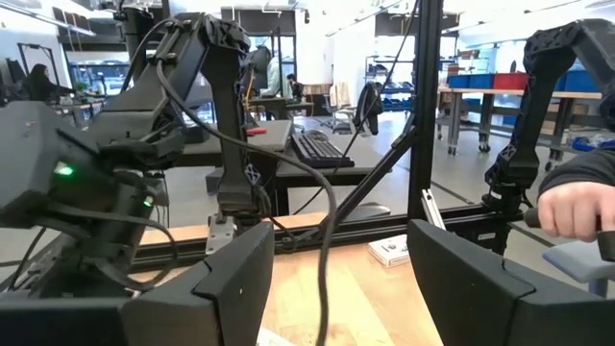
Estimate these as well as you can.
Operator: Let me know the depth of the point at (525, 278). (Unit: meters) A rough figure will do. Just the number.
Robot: 0.06
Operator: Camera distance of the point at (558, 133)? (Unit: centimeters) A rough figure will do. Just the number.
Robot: 342
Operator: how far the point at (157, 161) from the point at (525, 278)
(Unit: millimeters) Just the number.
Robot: 279
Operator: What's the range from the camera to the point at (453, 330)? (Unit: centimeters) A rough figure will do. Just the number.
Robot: 8
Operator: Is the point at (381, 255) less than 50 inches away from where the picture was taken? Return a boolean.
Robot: True
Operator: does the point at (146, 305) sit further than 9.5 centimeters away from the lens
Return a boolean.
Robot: False
